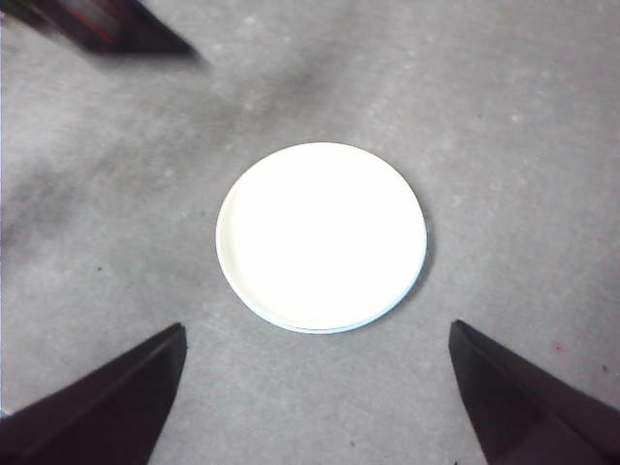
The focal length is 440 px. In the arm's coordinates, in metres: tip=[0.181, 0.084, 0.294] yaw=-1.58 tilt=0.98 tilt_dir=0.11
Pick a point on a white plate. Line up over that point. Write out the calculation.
White plate: at (320, 237)
Where the gripper would land: (373, 462)
Error right in the picture ≈ -0.041 m
Error up in the picture ≈ 0.206 m
Picture right, in the arm's axes = (cos(yaw), sin(yaw)) = (cos(-1.58), sin(-1.58)) = (-0.009, -1.000)
Picture up, in the arm's axes = (-sin(yaw), cos(yaw)) = (1.000, -0.009)
Move = error right * picture right + error up * picture up = -0.041 * (-0.009, -1.000) + 0.206 * (1.000, -0.009) = (0.206, 0.039) m
New position = tip + move = (0.181, 0.084) + (0.206, 0.039) = (0.387, 0.123) m
Distance to move = sqrt(0.206^2 + 0.039^2) = 0.210 m
Lined up before moving (within 0.02 m)? 0.210 >= 0.02, so no
